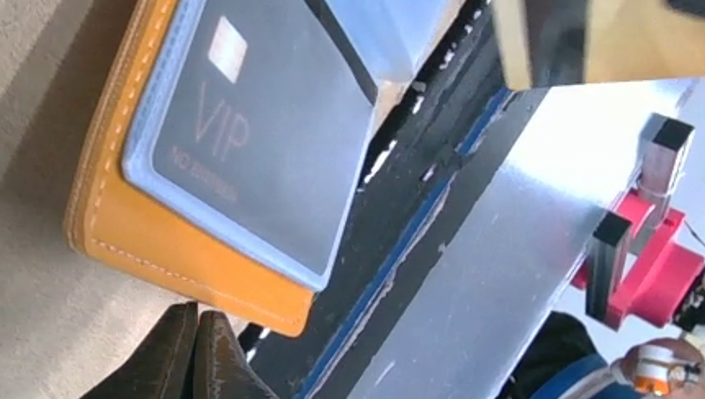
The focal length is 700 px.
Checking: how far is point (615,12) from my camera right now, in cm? 15.1 cm
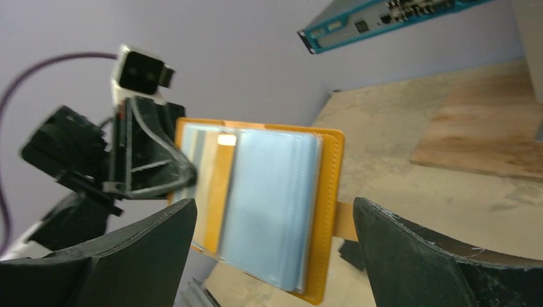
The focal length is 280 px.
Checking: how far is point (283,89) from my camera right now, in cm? 87.6 cm
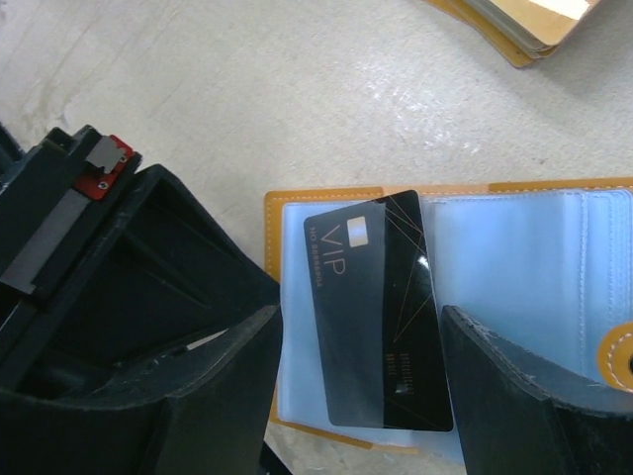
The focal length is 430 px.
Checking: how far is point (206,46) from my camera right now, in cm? 22.3 cm
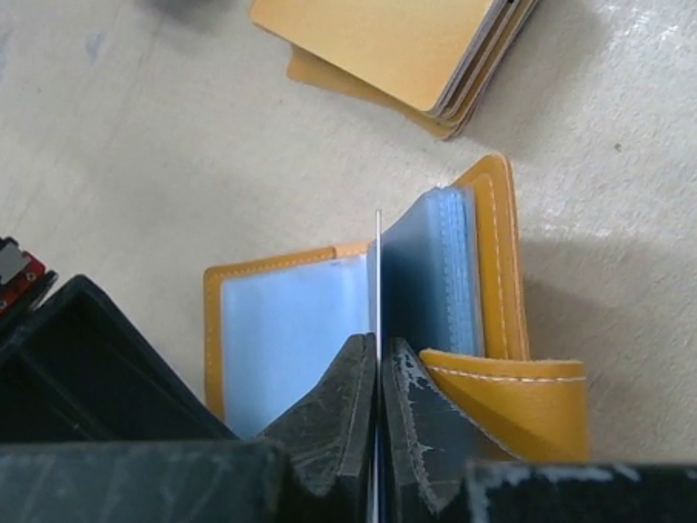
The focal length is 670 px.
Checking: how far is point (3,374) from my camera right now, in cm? 16.7 cm
